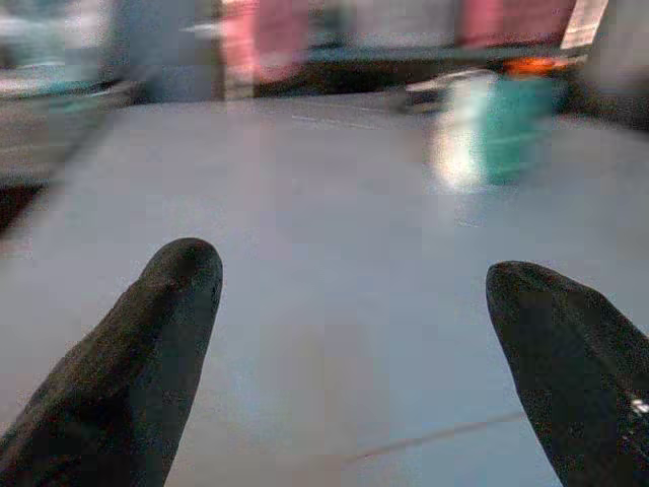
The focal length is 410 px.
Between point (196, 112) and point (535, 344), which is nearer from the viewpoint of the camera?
point (535, 344)

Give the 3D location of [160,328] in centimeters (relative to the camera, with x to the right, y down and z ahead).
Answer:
(-2.7, 1.3, 6.6)

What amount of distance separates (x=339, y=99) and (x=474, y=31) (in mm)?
324

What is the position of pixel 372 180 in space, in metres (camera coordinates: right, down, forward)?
(0.044, -0.064, 0.411)

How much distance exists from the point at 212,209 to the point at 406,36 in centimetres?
63.4

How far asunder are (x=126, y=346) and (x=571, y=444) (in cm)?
7.5

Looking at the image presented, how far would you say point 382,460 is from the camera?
154 millimetres

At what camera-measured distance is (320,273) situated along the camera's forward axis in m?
0.270

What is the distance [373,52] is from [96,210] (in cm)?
63.0

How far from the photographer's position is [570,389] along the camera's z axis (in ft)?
0.230

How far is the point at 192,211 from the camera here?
35.8cm

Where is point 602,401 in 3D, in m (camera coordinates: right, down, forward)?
(0.042, 0.024, 0.063)

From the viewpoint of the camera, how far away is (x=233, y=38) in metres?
0.740

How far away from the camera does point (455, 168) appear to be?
1.346 feet

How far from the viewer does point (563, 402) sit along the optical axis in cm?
7.2

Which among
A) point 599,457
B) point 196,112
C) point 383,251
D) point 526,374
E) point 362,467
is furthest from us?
point 196,112

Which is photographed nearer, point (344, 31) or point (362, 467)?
point (362, 467)

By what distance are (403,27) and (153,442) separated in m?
0.876

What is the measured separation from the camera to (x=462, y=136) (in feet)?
1.279

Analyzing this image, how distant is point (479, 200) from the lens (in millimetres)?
367

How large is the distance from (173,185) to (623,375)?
415 mm

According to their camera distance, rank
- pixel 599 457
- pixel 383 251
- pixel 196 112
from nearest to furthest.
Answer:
pixel 599 457 < pixel 383 251 < pixel 196 112
